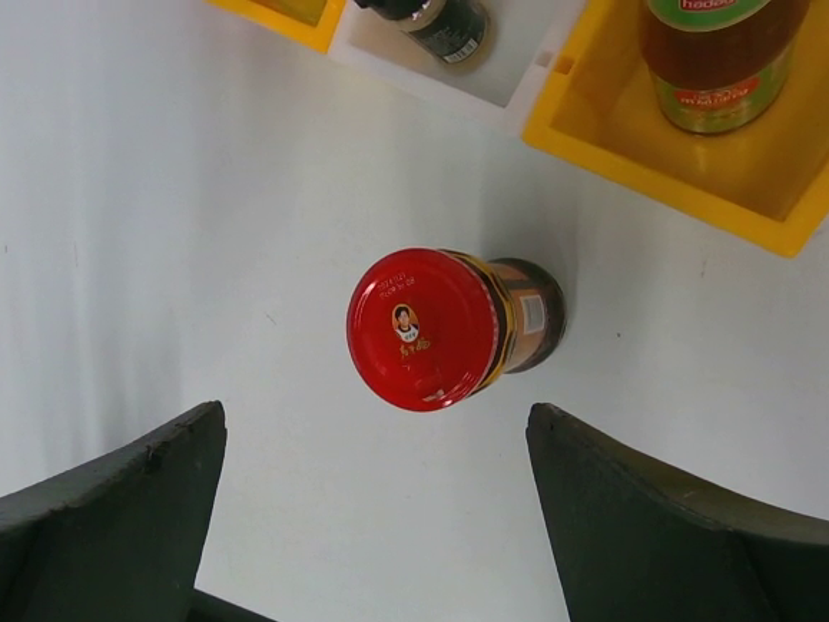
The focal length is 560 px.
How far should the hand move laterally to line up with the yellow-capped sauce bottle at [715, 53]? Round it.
right: 0.11 m
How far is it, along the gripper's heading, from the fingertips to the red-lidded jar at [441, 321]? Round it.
0.06 m
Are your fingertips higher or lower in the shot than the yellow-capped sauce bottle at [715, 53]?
lower
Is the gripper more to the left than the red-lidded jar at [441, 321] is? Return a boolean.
true
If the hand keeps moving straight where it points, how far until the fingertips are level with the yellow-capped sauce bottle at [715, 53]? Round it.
0.11 m
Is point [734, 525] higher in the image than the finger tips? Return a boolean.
false
